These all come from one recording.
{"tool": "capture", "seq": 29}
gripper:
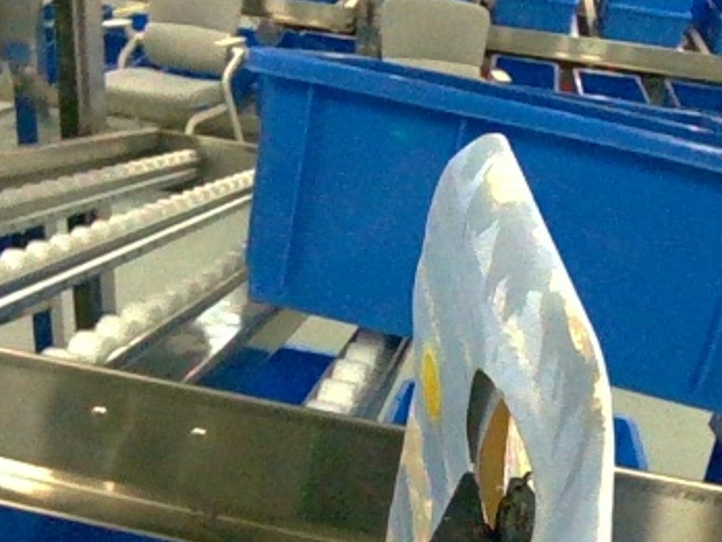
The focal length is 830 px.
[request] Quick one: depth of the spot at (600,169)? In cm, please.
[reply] 52.5 cm.
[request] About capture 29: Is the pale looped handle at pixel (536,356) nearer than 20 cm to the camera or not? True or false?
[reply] True.
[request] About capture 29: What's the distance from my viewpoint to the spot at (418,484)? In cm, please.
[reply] 13.4 cm.
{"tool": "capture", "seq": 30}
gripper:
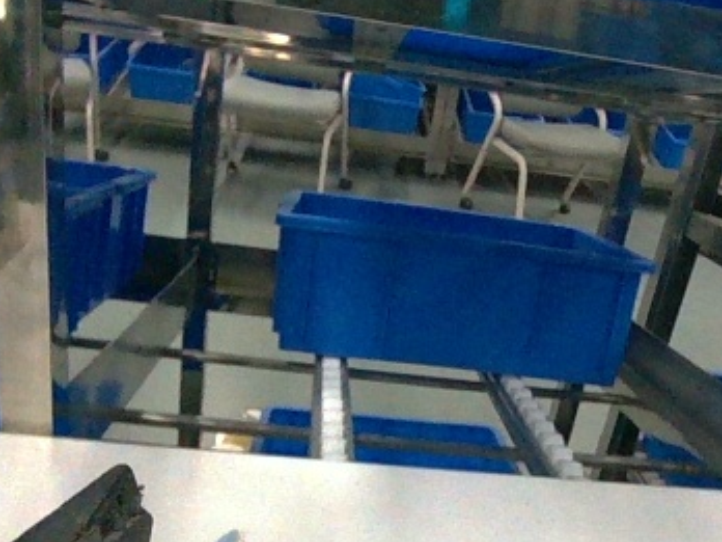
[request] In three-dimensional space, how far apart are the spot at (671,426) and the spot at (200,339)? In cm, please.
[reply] 72.5 cm.
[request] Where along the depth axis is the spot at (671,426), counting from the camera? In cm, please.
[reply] 100.2 cm.
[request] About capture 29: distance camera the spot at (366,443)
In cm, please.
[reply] 44.9 cm.
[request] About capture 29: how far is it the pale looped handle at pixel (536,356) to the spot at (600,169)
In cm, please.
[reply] 46.7 cm.
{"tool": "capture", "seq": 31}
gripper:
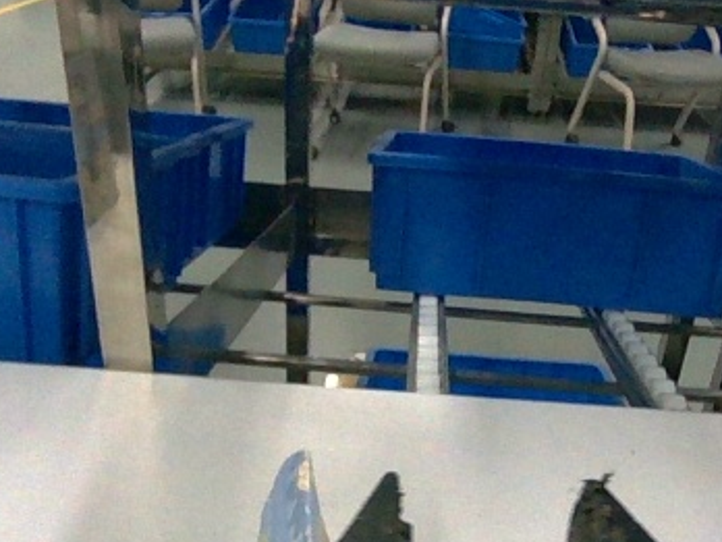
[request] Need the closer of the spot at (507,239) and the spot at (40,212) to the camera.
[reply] The spot at (40,212).
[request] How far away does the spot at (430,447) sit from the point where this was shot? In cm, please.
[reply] 55.2 cm.
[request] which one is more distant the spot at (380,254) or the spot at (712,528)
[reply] The spot at (380,254).
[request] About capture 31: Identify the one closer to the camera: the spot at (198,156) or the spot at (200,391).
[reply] The spot at (200,391).
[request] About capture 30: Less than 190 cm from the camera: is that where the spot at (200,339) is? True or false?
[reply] True.
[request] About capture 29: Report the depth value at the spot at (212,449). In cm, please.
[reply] 47.2 cm.
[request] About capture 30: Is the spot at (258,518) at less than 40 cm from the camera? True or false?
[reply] False.
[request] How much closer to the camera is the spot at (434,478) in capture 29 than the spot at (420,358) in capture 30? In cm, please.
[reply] 92.9 cm.
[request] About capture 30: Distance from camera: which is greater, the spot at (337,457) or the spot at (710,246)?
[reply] The spot at (710,246).
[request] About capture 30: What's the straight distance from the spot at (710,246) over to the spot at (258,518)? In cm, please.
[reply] 89.5 cm.
